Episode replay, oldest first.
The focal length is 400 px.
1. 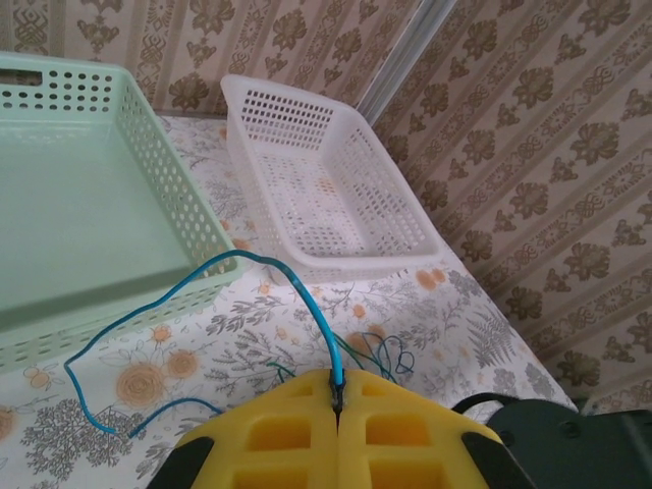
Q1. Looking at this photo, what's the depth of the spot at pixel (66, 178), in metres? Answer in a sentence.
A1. The camera is 0.455 meters from the spot at pixel (66, 178).

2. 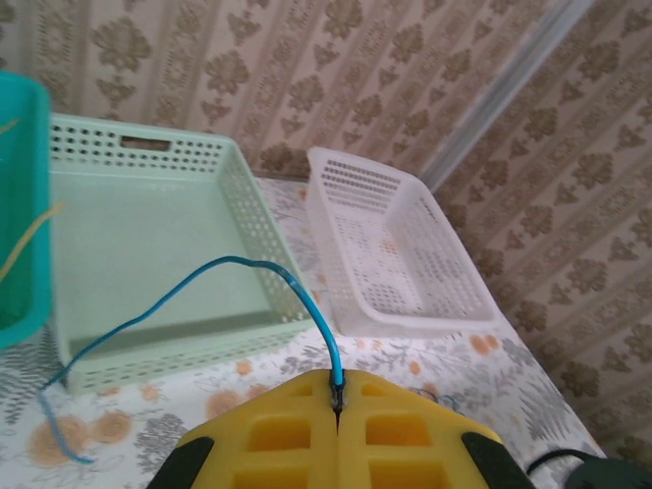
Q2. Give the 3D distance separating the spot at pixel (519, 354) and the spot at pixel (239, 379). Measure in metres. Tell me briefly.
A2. Straight line: 0.540 meters.

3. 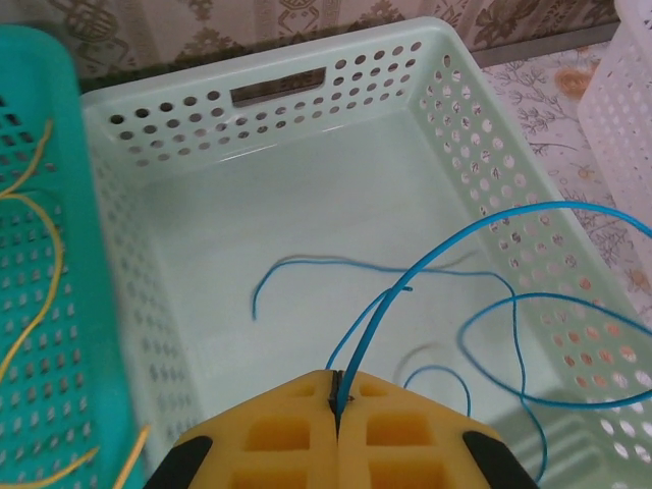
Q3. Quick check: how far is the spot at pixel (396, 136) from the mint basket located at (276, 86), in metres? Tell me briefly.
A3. About 0.114 meters apart.

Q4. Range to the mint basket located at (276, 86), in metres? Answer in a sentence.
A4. I'd say 0.271 meters.

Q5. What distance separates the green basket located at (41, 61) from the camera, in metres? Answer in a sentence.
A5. Its depth is about 0.206 meters.

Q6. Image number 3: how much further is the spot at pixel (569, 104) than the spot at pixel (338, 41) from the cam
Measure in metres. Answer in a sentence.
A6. My estimate is 0.116 meters.

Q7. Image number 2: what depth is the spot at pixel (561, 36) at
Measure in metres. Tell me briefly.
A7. Close to 0.757 meters.

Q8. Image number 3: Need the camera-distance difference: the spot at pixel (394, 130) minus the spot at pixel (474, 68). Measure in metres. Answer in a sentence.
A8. The spot at pixel (394, 130) sits 0.070 meters further back.

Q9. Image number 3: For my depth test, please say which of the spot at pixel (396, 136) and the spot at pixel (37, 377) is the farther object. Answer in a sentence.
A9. That's the spot at pixel (396, 136).

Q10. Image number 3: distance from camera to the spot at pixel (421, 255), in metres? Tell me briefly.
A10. 0.300 meters, roughly.

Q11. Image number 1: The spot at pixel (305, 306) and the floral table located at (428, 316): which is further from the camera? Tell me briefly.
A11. Farther: the floral table located at (428, 316)

